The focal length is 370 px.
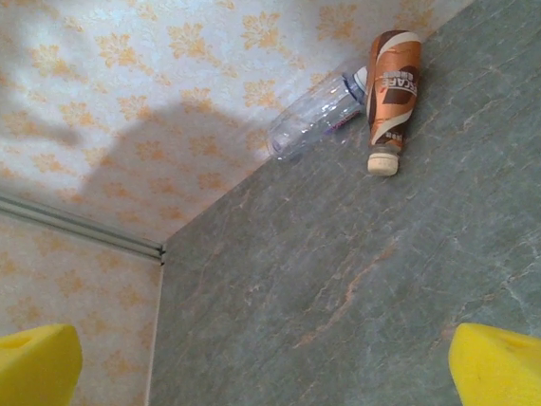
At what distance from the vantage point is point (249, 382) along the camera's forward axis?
0.480 m

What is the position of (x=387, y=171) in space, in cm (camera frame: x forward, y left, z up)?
(41.7, -13.1, 3.6)

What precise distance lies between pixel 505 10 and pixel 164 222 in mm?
680

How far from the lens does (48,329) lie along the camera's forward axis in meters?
0.084

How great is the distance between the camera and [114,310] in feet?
2.523

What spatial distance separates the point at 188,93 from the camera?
533 millimetres

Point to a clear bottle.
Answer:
(322, 119)

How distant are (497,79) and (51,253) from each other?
79.2 cm

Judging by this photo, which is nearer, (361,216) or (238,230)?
(361,216)

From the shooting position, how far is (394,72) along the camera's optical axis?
0.413 meters

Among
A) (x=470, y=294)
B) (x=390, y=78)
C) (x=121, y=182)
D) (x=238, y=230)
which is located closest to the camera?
(x=470, y=294)

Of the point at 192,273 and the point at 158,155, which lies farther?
the point at 192,273

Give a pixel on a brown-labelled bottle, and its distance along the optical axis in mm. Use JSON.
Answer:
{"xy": [394, 87], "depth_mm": 411}

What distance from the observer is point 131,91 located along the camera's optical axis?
0.526 meters

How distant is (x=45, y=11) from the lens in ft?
1.406

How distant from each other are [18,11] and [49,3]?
4.2 centimetres

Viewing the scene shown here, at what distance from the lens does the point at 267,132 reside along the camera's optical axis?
0.602 meters

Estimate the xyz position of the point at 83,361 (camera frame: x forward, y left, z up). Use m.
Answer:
(0.687, 0.351, -0.299)

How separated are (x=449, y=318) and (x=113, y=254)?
2.331 ft
